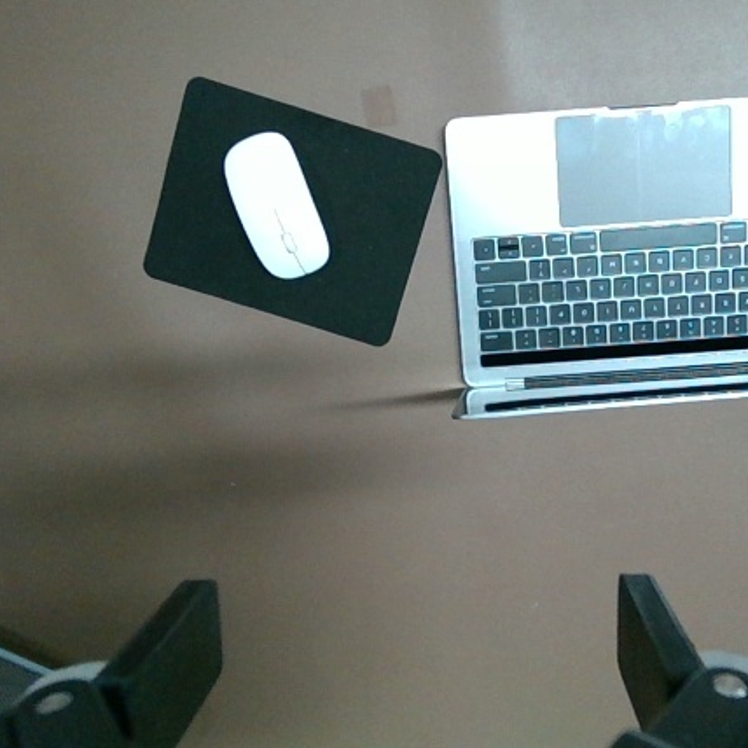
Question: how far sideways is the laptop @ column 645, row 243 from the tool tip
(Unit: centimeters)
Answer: The TCP must translate sideways to align with the laptop @ column 645, row 243, by 15 centimeters to the right.

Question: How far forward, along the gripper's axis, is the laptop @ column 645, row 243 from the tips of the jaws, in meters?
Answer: Looking down the gripper's axis, the fingertips are behind the laptop @ column 645, row 243 by 0.38 meters.

